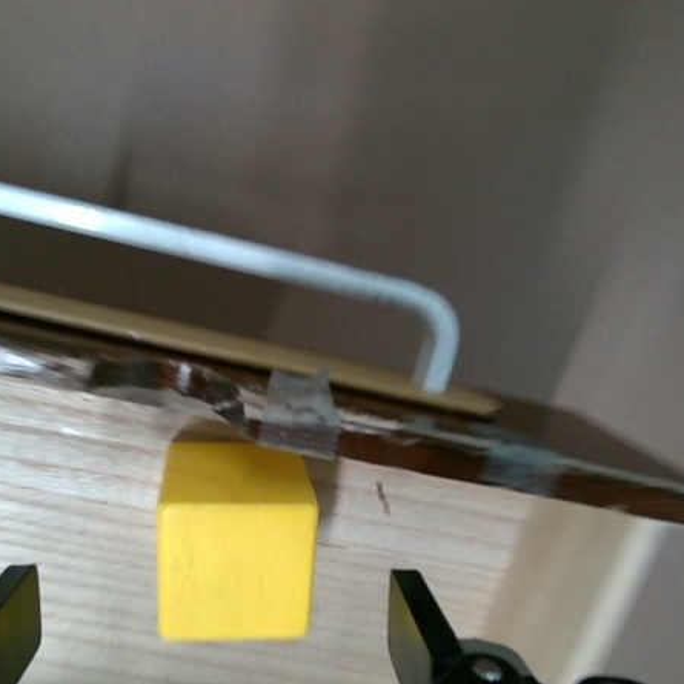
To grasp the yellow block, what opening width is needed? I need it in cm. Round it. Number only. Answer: 5
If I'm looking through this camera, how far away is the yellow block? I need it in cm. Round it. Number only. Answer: 18
